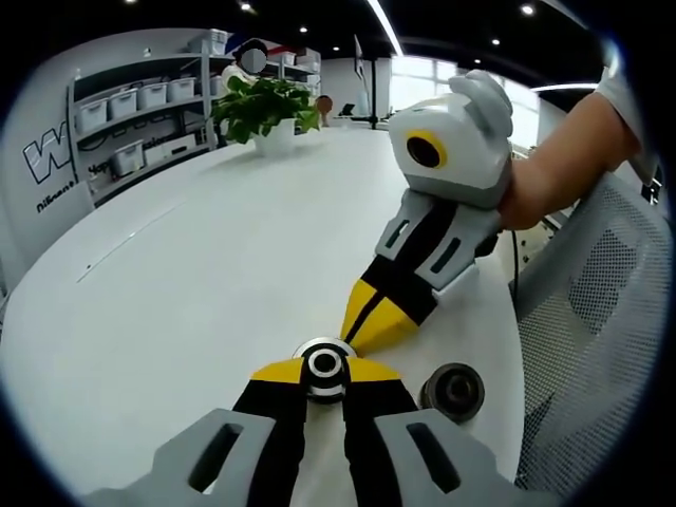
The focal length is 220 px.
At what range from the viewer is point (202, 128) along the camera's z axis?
205.7cm

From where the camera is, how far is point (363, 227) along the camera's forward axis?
0.29 m

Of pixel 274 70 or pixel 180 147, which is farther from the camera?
pixel 274 70

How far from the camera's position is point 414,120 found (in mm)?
95

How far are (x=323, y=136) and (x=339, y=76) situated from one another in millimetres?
4562

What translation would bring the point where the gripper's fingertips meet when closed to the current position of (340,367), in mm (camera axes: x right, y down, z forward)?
(0, 6, 5)

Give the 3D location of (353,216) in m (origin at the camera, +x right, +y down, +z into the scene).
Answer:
(0.027, -0.059, 0.313)

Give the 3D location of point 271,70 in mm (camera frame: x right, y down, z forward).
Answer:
(-979, -2960, 2513)

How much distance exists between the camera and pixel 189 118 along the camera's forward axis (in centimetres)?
189.3

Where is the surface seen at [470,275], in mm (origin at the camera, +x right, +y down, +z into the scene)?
(149, 19, 211)

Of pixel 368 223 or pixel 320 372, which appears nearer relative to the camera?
pixel 320 372

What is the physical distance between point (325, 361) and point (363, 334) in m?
0.03

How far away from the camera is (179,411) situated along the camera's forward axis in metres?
0.10

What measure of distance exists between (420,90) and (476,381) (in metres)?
5.61

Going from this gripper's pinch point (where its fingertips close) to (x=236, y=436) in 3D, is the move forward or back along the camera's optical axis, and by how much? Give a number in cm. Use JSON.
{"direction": "back", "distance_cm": 6.8}

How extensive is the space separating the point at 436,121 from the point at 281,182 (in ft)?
1.31

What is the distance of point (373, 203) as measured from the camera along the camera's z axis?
34.9 centimetres

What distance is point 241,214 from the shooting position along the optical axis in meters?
0.32

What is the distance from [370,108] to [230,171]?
66.03 inches

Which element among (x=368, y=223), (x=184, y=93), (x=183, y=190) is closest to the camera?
(x=368, y=223)

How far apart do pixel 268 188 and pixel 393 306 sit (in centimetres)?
36.2

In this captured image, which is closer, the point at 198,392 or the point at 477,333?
the point at 198,392

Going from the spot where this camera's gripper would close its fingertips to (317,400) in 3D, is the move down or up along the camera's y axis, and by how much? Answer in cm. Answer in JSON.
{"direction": "down", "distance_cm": 3.0}

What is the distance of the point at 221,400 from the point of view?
111 mm

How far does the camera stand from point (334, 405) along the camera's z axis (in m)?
0.12

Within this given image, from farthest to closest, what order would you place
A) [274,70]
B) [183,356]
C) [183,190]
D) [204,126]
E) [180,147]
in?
[274,70] > [204,126] > [180,147] > [183,190] > [183,356]

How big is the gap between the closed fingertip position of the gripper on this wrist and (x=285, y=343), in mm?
54
